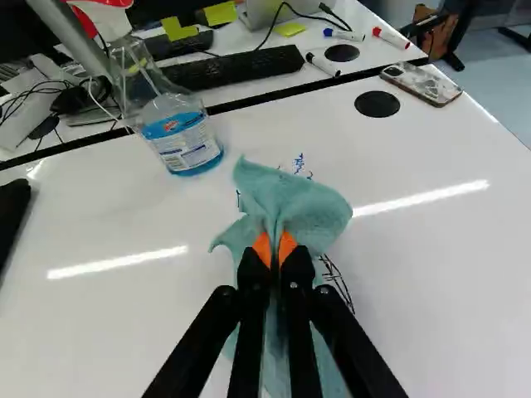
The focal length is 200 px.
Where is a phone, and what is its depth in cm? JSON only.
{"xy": [437, 90], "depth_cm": 40.5}
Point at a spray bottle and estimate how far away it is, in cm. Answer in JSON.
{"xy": [161, 109], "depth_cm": 27.4}
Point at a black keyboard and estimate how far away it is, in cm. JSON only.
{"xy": [242, 66], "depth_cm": 49.5}
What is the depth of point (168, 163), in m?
0.345
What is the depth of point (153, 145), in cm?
30.9
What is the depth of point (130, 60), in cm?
22.9
